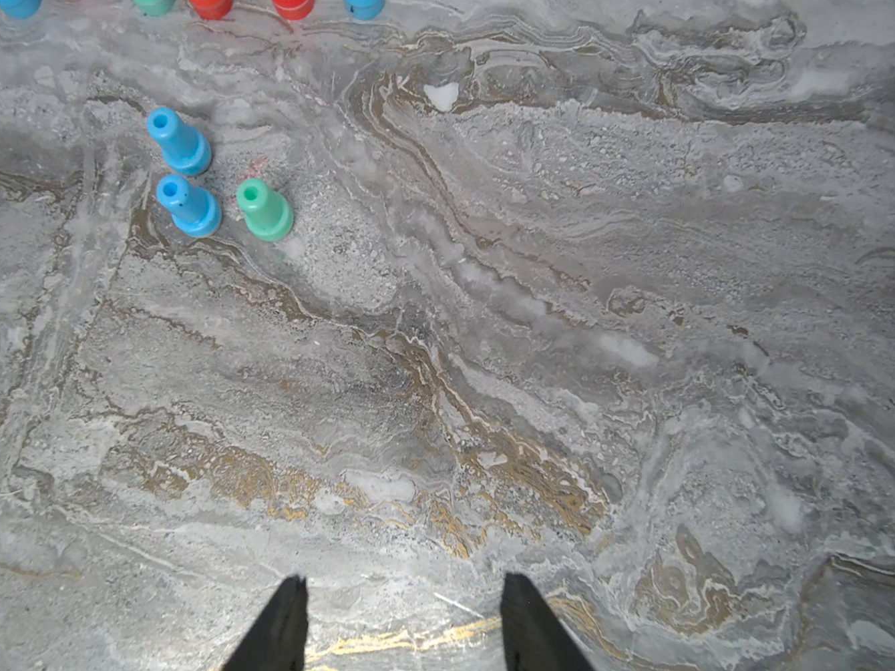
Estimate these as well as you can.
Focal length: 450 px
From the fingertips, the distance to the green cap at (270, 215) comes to 20.2 centimetres.
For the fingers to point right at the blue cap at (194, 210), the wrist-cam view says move up.
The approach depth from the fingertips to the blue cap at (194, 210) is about 18.7 centimetres.
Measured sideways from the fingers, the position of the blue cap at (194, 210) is 11.9 centimetres left.
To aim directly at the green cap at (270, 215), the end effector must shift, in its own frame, up.
